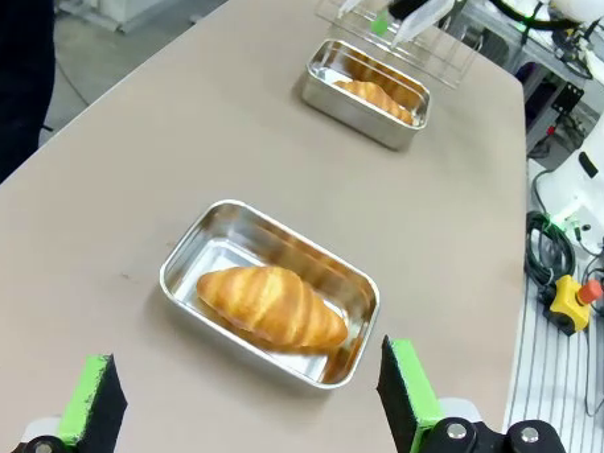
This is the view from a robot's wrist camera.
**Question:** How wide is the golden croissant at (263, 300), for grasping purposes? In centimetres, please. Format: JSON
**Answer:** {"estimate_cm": 7.0}

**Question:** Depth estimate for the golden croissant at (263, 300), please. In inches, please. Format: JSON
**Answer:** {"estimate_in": 16.6}

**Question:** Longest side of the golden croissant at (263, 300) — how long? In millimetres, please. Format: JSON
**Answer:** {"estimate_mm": 140}

